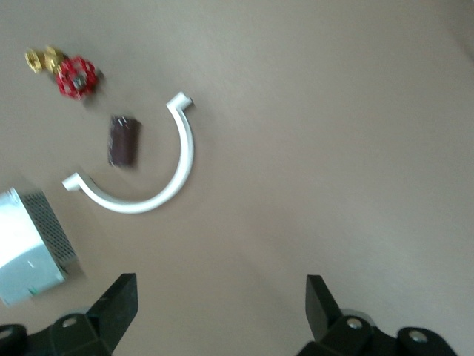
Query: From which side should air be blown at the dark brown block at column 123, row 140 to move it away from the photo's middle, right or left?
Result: right
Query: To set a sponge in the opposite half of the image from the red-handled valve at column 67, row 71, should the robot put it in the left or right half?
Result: right
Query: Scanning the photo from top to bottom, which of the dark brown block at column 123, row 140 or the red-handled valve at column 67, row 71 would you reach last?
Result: the dark brown block
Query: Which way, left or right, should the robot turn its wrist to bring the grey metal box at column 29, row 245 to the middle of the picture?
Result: left
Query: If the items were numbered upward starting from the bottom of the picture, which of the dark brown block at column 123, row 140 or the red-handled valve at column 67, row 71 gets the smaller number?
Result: the dark brown block
